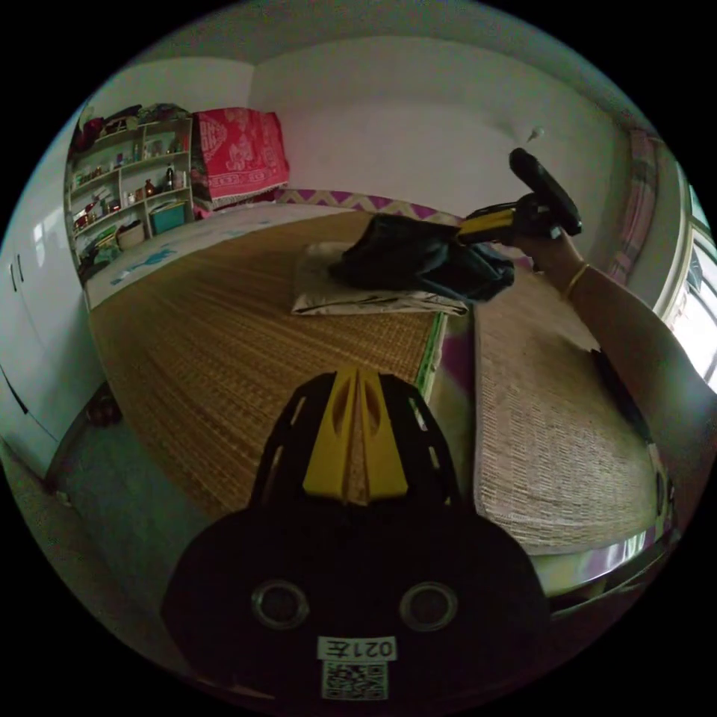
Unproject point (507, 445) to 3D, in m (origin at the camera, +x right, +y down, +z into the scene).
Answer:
(0.235, 0.132, 0.281)

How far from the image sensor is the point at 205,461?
0.21 meters

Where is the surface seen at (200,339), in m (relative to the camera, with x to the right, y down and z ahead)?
(-0.325, -0.050, 0.344)

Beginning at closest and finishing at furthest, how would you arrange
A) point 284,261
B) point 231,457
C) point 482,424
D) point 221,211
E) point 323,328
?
1. point 231,457
2. point 482,424
3. point 323,328
4. point 284,261
5. point 221,211

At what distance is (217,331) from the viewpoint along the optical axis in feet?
1.20

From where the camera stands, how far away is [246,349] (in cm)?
34.1

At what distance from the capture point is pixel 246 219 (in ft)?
3.65

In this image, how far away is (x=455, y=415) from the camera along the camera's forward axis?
0.32 meters

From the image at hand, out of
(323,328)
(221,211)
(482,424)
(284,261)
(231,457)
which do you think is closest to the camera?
(231,457)

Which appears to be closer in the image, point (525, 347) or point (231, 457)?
point (231, 457)

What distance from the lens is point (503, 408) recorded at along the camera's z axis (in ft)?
1.09

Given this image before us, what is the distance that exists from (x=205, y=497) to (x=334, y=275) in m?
0.49

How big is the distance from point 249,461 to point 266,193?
2.35m

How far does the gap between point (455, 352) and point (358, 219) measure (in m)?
1.30

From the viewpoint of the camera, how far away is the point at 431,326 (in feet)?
1.51

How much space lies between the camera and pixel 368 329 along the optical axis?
421mm

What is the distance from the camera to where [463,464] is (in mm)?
259

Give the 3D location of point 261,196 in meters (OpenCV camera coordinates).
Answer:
(-0.982, -1.616, 1.502)

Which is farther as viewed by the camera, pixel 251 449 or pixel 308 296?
pixel 308 296

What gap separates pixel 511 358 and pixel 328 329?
436 millimetres

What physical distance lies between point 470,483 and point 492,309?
22.63 inches

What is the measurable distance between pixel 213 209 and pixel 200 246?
0.99m

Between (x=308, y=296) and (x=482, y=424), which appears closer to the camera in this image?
(x=482, y=424)
